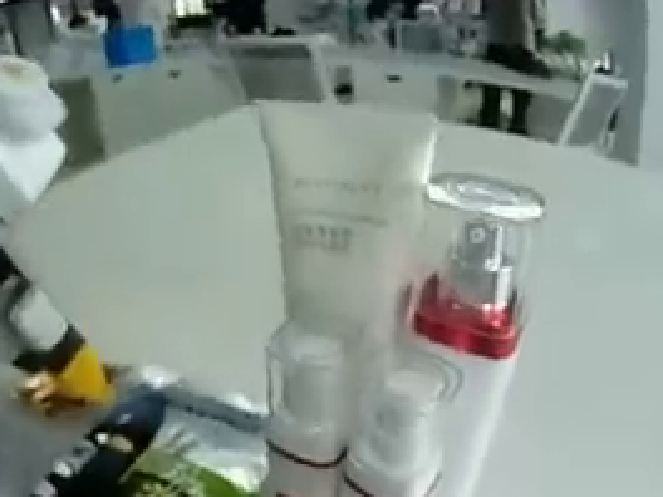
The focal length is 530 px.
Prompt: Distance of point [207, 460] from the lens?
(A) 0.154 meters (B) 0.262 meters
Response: B

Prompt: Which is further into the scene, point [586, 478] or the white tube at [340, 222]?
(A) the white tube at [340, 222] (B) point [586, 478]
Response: B

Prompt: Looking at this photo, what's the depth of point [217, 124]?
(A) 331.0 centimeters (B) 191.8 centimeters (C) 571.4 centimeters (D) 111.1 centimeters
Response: D

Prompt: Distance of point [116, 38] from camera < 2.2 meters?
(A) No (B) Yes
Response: A

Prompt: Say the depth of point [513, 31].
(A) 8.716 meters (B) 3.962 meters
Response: B

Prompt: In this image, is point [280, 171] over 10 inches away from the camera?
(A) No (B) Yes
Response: A

